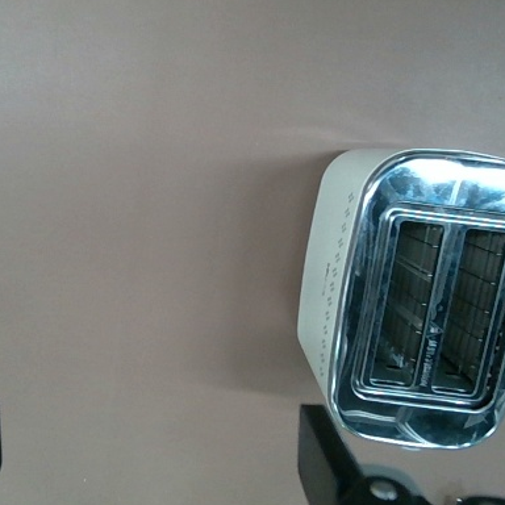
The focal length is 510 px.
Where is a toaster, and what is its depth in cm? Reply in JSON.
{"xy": [428, 243], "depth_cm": 41.6}
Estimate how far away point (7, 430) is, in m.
0.64
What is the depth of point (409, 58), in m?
0.55
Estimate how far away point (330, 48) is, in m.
0.55
